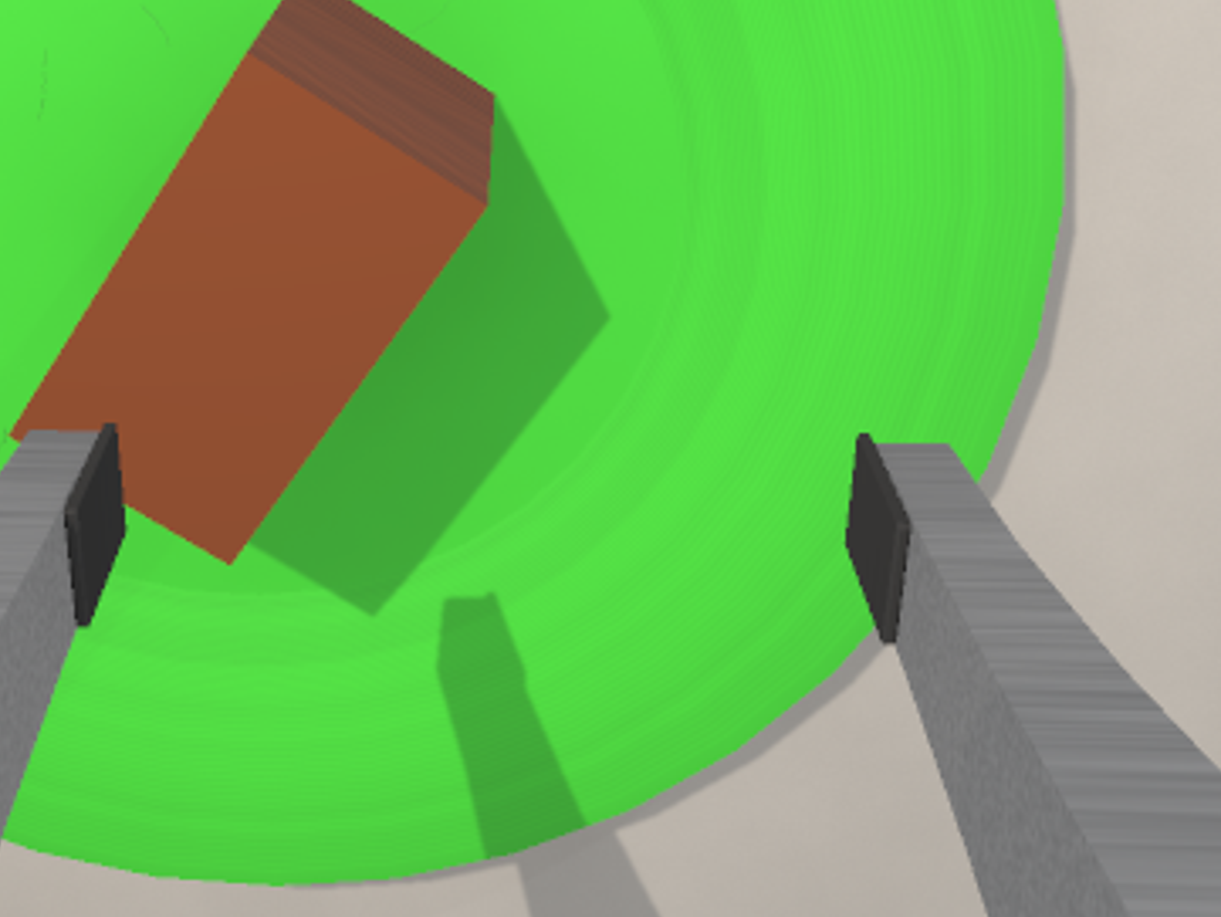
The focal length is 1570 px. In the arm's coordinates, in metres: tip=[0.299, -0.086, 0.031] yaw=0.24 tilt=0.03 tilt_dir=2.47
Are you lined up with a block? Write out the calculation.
Block: pixel (275, 265)
Going straight down, the gripper lands at: (498, 148)
Error right in the picture ≈ -0.028 m
Error up in the picture ≈ 0.001 m
Picture right, in the arm's axes = (cos(yaw), sin(yaw)) = (cos(0.24), sin(0.24)) = (0.971, 0.238)
Picture up, in the arm's axes = (-sin(yaw), cos(yaw)) = (-0.238, 0.971)
Move = error right * picture right + error up * picture up = -0.028 * (0.971, 0.238) + 0.001 * (-0.238, 0.971) = (-0.027, -0.006) m
Target = tip + move = (0.299, -0.086) + (-0.027, -0.006) = (0.272, -0.092) m
Distance to move = sqrt((-0.027)^2 + (-0.006)^2) = 0.028 m
Lined up (within 0.02 m)? 0.028 >= 0.02, so no
